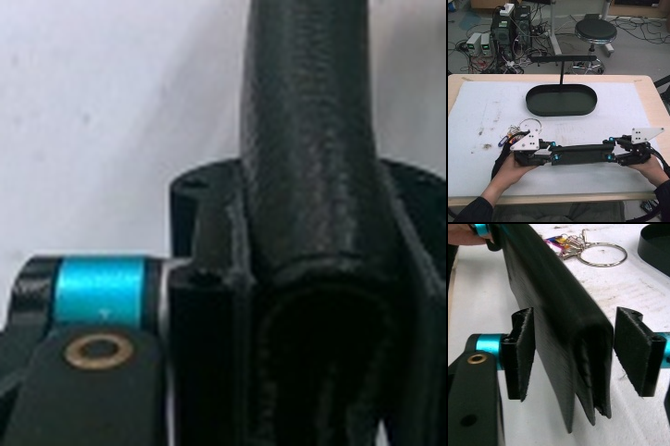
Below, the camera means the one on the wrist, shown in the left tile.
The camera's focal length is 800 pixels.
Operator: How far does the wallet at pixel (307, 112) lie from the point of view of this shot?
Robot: From the lens, the wallet at pixel (307, 112) is about 3.9 inches away.
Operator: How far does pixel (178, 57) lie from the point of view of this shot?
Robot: From the lens, pixel (178, 57) is about 13.6 inches away.
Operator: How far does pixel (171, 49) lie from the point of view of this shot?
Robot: From the lens, pixel (171, 49) is about 13.9 inches away.
